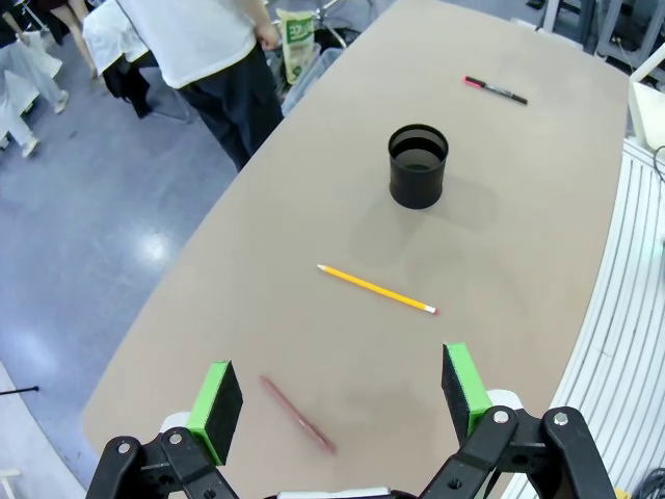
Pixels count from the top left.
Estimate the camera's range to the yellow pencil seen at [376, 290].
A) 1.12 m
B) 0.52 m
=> B) 0.52 m
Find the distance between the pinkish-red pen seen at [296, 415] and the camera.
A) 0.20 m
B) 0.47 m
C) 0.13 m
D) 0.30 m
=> B) 0.47 m
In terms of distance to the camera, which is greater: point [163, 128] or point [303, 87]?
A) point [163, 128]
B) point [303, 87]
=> A) point [163, 128]
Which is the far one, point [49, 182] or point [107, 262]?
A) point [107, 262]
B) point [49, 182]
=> B) point [49, 182]
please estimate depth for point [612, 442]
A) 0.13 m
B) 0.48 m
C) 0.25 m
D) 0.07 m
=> B) 0.48 m
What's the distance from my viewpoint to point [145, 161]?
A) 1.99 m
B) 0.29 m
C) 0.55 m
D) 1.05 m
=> A) 1.99 m
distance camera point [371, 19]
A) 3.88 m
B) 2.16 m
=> B) 2.16 m
